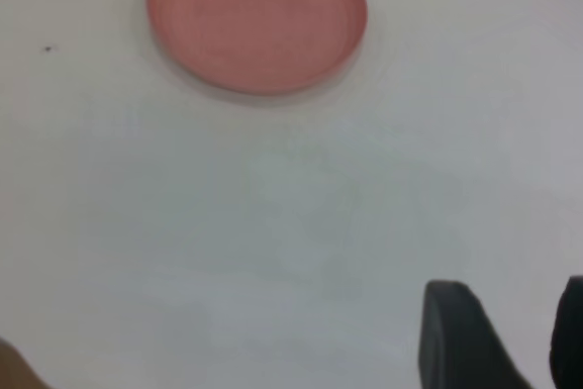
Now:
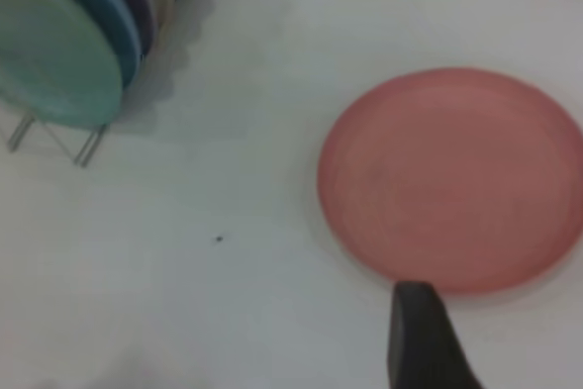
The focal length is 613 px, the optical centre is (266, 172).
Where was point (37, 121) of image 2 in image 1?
out of view
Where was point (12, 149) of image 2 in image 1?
out of view
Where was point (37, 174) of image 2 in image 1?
out of view
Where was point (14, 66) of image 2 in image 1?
out of view
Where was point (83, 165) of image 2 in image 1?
out of view
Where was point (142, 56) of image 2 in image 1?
out of view
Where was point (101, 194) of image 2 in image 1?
out of view
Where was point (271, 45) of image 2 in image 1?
out of view
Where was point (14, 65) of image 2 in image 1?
out of view
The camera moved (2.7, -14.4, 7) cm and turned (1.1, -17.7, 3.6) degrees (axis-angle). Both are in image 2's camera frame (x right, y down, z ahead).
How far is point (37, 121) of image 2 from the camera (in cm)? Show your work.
Same point in image 1: out of view, so can't triangulate
Depth ≈ 61.7 cm
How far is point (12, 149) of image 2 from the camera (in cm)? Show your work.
Same point in image 1: out of view, so can't triangulate
Depth ≈ 60.4 cm
